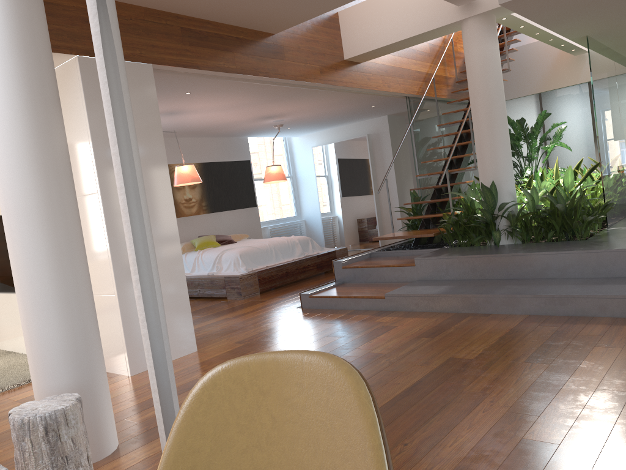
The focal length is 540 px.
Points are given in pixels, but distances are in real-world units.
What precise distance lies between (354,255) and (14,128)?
4.23 meters

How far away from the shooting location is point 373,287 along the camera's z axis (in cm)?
528

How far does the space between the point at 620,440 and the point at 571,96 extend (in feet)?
25.8

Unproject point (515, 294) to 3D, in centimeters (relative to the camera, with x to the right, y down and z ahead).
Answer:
(152, 44, 407)

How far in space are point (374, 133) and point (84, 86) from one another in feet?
21.9

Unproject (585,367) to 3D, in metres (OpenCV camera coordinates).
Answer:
(1.42, 0.69, 2.83)

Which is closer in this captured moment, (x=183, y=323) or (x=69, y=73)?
(x=69, y=73)

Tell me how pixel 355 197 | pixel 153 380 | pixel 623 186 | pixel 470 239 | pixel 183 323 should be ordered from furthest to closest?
1. pixel 355 197
2. pixel 623 186
3. pixel 470 239
4. pixel 183 323
5. pixel 153 380

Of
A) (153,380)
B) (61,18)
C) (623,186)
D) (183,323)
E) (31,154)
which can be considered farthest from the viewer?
(623,186)

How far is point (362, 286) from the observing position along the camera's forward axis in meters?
5.47

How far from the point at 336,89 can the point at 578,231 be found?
9.99ft

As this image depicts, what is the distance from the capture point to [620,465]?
189 centimetres

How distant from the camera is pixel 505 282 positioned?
4546mm

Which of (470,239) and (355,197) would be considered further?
(355,197)

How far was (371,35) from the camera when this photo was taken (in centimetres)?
587

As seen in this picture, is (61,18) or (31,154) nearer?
(31,154)

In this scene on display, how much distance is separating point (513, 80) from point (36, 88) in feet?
27.5

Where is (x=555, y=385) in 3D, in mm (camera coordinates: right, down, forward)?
(1190, 737, 2661)

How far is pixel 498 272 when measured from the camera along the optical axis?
4720 mm

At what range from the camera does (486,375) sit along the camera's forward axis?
292 cm

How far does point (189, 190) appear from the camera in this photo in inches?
346

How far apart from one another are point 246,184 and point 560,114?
5420 millimetres

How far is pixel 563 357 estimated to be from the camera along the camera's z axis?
302 centimetres
